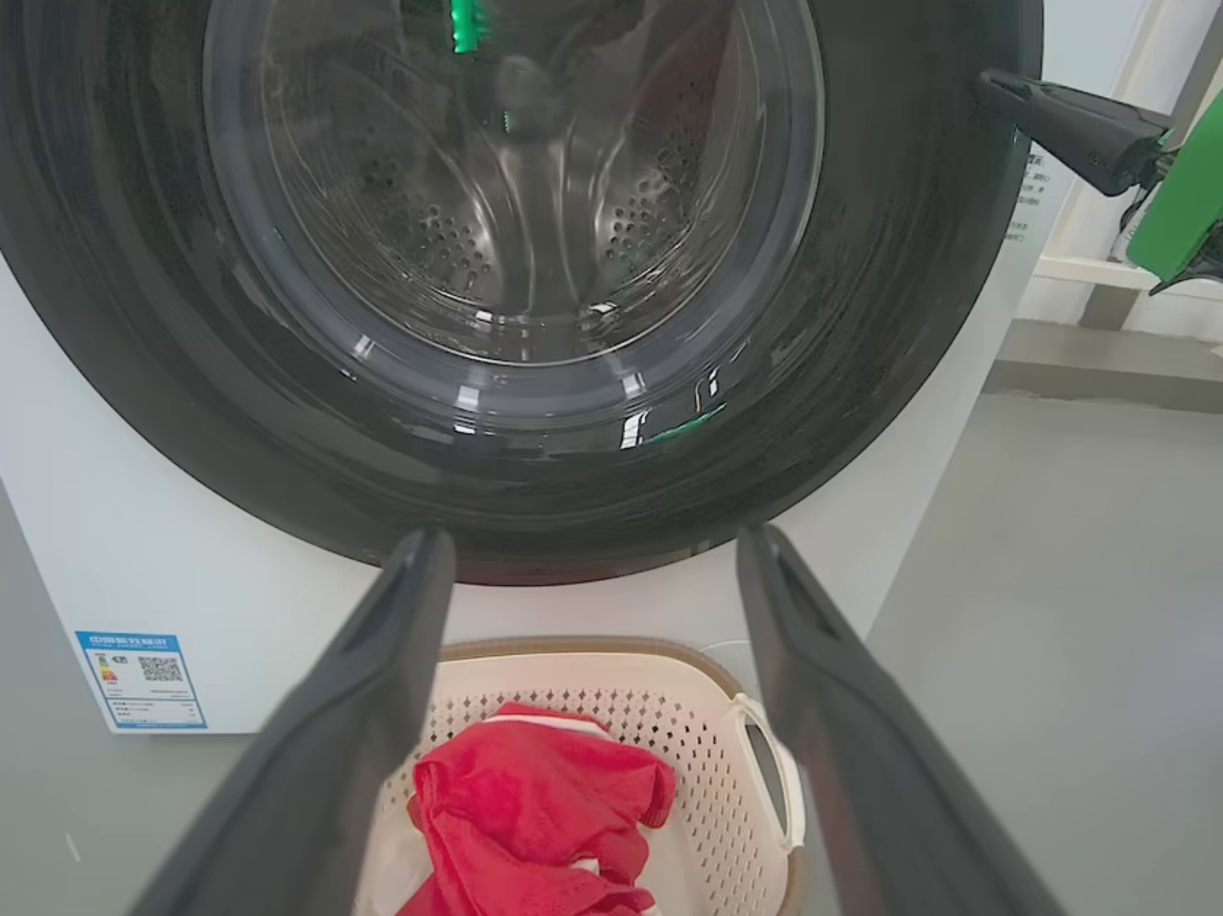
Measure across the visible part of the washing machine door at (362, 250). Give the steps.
Physical size ≈ 46.0 cm
Edge pixels: (2, 250), (996, 250)
Size in the image = 996 − 2 = 994 px
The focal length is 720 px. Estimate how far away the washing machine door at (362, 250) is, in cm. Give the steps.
Depth = focal length × physical size / size in the image = 720 × 46.0 / 994 = 33.3 cm
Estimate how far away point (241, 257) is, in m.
0.36
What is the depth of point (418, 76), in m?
0.36
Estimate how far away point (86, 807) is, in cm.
49.7
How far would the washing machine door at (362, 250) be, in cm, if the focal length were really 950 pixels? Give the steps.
Depth = focal length × physical size / size in the image = 950 × 46.0 / 994 = 44.0 cm
